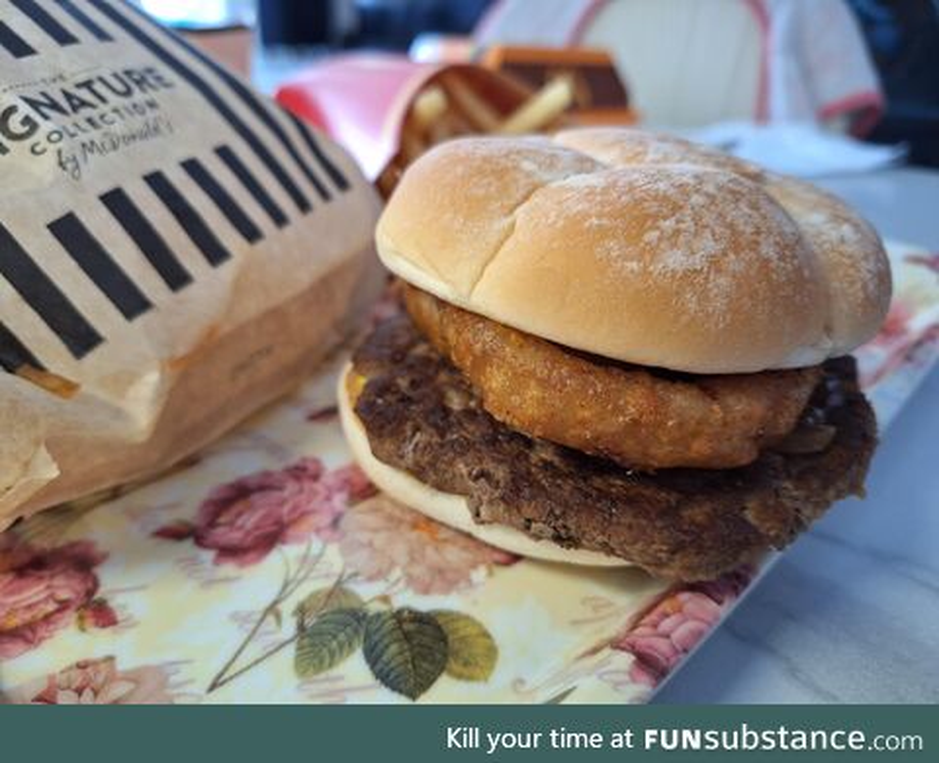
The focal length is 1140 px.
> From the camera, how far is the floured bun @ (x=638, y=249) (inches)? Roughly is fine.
9
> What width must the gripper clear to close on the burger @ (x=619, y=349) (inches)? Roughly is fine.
4
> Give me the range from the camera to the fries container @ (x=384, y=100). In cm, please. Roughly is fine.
41
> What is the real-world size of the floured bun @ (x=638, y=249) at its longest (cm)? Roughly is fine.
11
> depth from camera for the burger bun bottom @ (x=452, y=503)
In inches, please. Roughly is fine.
10
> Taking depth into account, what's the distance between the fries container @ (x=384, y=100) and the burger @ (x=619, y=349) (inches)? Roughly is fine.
9
